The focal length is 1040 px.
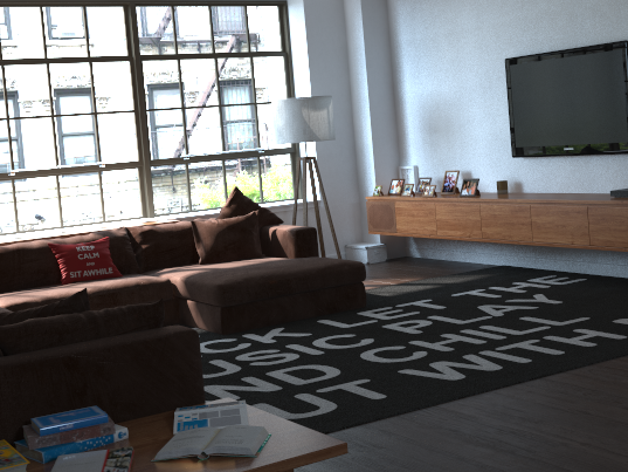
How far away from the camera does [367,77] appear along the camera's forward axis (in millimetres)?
9725

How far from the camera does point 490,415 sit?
444cm

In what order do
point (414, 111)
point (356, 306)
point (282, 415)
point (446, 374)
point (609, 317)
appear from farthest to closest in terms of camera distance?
1. point (414, 111)
2. point (356, 306)
3. point (609, 317)
4. point (446, 374)
5. point (282, 415)

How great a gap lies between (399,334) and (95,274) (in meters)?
2.44

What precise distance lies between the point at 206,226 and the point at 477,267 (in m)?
2.41

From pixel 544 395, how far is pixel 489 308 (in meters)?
2.21

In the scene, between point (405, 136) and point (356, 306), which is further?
point (405, 136)

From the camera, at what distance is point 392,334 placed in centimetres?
631

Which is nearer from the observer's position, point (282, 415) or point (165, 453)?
point (165, 453)

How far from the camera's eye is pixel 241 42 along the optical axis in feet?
32.1

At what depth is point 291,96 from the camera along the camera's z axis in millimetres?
10024

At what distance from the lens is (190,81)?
9.50m

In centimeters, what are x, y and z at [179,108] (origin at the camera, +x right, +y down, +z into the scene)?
(-122, -116, 945)

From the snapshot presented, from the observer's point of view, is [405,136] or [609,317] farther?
[405,136]

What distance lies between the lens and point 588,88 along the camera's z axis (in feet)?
25.0

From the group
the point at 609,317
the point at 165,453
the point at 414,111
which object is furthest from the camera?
the point at 414,111

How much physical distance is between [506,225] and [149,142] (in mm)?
3327

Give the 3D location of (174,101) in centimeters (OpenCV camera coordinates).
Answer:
(-126, -122, 944)

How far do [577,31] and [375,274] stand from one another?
269 centimetres

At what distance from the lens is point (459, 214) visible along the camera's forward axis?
8.53 m

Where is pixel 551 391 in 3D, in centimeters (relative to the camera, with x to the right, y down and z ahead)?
(108, 71, 472)

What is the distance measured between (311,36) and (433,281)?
287 cm

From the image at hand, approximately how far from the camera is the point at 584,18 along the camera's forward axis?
7.66 m
